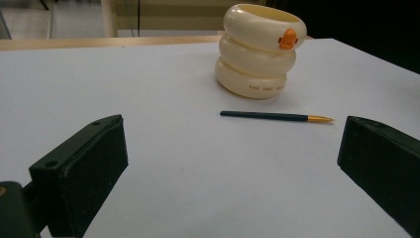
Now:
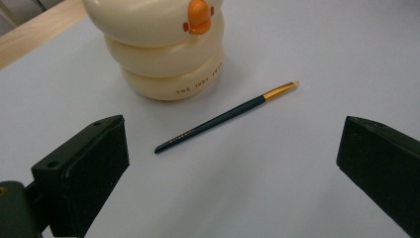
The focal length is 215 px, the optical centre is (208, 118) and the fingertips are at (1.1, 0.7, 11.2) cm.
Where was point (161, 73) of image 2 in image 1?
[247, 68]
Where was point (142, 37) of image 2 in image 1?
[250, 36]
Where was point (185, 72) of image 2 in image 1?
[260, 76]
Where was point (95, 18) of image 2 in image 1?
[225, 20]
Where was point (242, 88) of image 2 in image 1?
[291, 109]
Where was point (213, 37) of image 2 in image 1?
[287, 62]
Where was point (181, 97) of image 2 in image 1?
[249, 95]
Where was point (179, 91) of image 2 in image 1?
[251, 87]
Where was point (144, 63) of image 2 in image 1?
[239, 56]
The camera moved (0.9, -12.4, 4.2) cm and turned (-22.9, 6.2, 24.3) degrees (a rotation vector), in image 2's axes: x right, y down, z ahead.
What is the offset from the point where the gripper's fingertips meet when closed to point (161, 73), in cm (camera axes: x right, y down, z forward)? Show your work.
In image 1: (247, 68)
Lens distortion: small
With the camera's turn undone = (247, 68) rotated by (22.9, -6.2, -24.3) degrees = (180, -44)
Disparity in y = -44 - 73 = -117 px
Pixels from centre = -44 - 118 = -162 px
Depth = (focal length * move down - pixels from centre * move ahead) / disparity = (215 * (-12.4) - (-162) * 4.2) / (-117) = (-2666 - (-680.4)) / (-117) = -1985.6 / (-117) = 17.0 cm
Right of the camera = (x - centre x) * depth / focal length = (161 - 208) * 17.0 / 215 = -3.7 cm
Down from the camera = (y - centre y) * depth / focal length = (73 - 118) * 17.0 / 215 = -3.6 cm
From the fingertips = (right, down, depth) - fingertips = (-3.7, -3.6, 17.0) - (1.1, 0.7, 11.2) = (-4.8, -4.3, 5.8) cm
Is that point where the fingertips would close? no
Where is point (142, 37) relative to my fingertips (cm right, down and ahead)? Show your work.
In image 1: (250, 36)
Lens distortion: small
With the camera's turn undone = (250, 36) rotated by (22.9, -6.2, -24.3) degrees = (166, -93)
Disparity in y = -93 - 37 = -130 px
Pixels from centre = -93 - 118 = -211 px
Depth = (focal length * move down - pixels from centre * move ahead) / disparity = (215 * (-12.4) - (-211) * 4.2) / (-130) = (-2666 - (-886.2)) / (-130) = -1779.8 / (-130) = 13.7 cm
Right of the camera = (x - centre x) * depth / focal length = (142 - 208) * 13.7 / 215 = -4.2 cm
Down from the camera = (y - centre y) * depth / focal length = (37 - 118) * 13.7 / 215 = -5.2 cm
From the fingertips = (right, down, depth) - fingertips = (-4.2, -5.2, 13.7) - (1.1, 0.7, 11.2) = (-5.3, -5.9, 2.5) cm
Is that point where the fingertips would close? no
